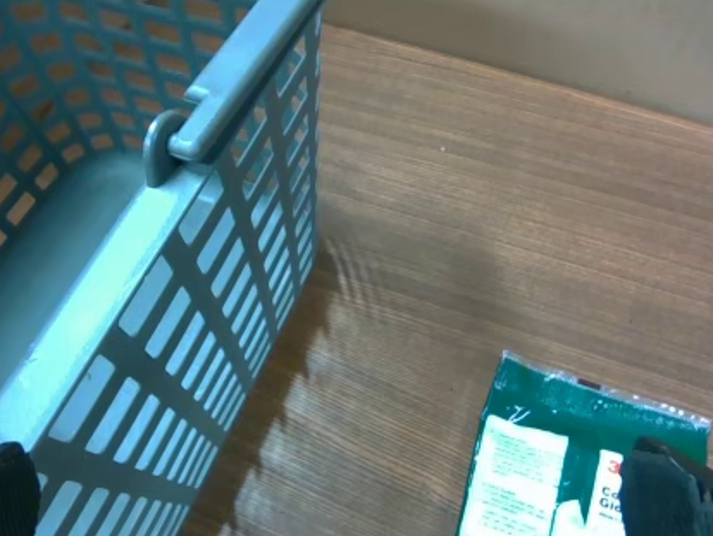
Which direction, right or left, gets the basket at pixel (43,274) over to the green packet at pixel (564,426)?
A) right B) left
A
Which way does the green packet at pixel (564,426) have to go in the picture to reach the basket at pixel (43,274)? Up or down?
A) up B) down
A
